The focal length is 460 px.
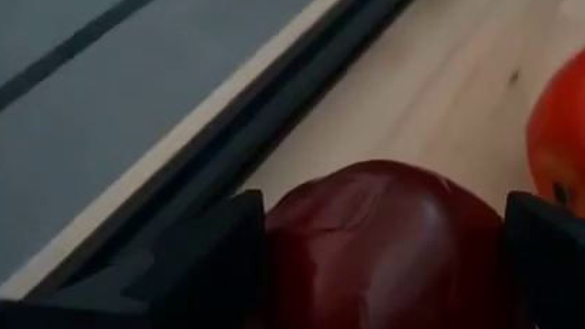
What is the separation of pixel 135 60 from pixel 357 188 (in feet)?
4.179

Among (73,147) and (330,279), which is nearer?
(330,279)

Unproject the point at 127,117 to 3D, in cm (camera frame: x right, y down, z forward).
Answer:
(-40.1, -11.8, 118.9)

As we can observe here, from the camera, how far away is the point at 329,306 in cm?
8.6

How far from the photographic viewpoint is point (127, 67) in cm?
125.7

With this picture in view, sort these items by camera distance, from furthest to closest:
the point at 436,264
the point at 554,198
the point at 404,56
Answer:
the point at 404,56
the point at 554,198
the point at 436,264

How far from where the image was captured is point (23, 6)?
1.334 meters

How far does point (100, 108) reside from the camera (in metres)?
1.196

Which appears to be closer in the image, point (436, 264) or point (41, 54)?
point (436, 264)

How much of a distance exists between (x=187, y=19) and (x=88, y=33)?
25.8cm

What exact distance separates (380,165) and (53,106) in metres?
1.257

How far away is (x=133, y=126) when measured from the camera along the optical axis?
1.177m

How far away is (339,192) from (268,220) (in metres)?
0.018

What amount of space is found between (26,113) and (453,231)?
128.7 cm

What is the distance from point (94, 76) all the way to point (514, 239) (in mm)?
1294

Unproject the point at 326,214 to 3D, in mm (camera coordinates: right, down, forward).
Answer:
(7, 10, 96)

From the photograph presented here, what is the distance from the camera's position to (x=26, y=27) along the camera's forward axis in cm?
129.6

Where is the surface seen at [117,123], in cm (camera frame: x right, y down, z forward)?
(-42.1, -10.3, 117.9)

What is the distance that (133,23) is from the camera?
1.324 m

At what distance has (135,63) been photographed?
1.261 metres

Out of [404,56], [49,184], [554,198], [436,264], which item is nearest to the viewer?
[436,264]

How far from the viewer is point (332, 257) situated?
0.090 m

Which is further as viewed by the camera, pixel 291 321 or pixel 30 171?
pixel 30 171
